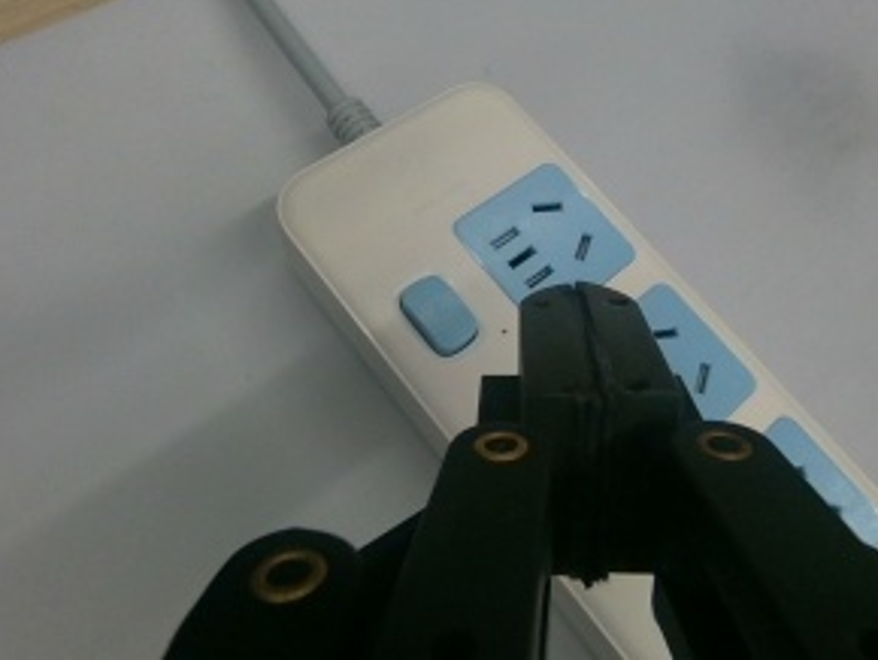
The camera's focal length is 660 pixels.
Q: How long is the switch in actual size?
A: 1.9 centimetres
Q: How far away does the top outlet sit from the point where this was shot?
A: 15.9 centimetres
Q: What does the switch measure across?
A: 1.3 centimetres
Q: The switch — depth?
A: 14.7 centimetres
